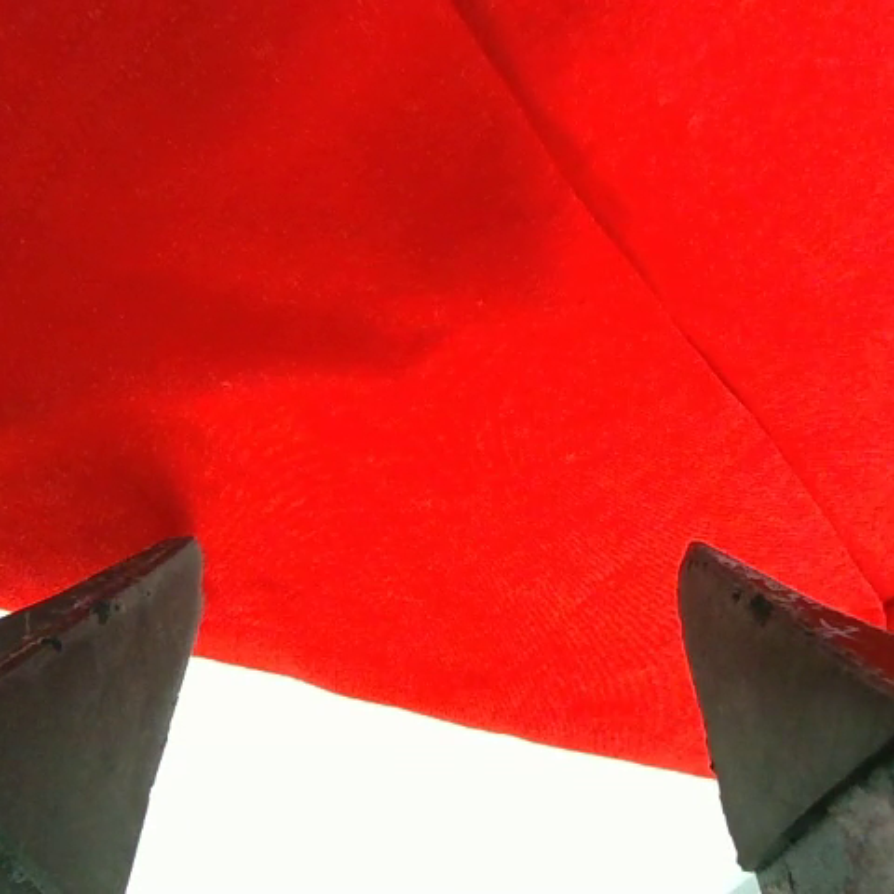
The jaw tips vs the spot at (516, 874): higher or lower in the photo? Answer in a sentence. In the photo, the jaw tips appear higher than the spot at (516, 874).
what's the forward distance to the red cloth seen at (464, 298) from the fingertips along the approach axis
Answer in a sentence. Along the gripper's pointing direction, the red cloth seen at (464, 298) lies ahead of the fingertips by 4.0 centimeters.
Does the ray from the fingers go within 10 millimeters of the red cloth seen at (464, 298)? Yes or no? no
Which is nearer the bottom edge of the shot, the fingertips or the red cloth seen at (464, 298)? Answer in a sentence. The fingertips are nearer the bottom of the shot than the red cloth seen at (464, 298).
